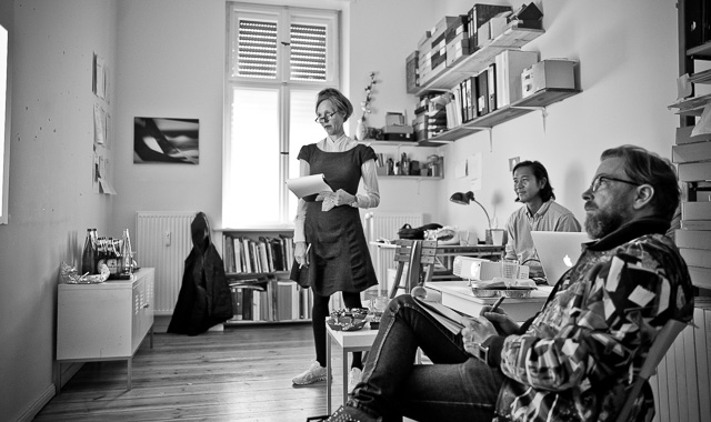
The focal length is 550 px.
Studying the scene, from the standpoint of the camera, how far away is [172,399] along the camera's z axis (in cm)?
265

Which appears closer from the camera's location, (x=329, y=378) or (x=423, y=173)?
(x=329, y=378)

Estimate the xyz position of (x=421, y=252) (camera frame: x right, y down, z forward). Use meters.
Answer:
(0.42, 0.26, 3.46)

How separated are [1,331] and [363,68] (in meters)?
3.59

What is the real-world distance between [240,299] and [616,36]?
3273 mm

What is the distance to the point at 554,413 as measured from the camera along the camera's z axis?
1.08 meters

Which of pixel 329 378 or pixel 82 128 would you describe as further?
pixel 82 128

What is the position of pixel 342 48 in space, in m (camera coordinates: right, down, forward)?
(-0.12, -1.51, 5.06)

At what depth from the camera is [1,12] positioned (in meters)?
2.06

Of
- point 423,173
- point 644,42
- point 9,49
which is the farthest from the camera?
point 423,173

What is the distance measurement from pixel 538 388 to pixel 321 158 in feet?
6.34

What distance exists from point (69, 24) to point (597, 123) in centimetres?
288

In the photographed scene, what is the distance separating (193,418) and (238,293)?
2127mm

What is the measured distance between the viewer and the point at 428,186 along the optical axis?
197 inches

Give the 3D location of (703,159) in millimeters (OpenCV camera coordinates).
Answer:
(1081, -160, 1692)

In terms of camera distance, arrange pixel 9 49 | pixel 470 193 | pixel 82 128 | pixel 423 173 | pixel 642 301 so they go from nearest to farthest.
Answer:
pixel 642 301 → pixel 9 49 → pixel 82 128 → pixel 470 193 → pixel 423 173

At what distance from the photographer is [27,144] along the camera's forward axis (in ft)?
7.69

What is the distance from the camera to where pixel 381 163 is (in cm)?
485

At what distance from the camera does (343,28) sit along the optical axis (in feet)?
16.5

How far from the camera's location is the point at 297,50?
5.00 meters

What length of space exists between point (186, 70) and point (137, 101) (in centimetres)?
48

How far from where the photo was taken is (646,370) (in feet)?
3.44

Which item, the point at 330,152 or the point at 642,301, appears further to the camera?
the point at 330,152
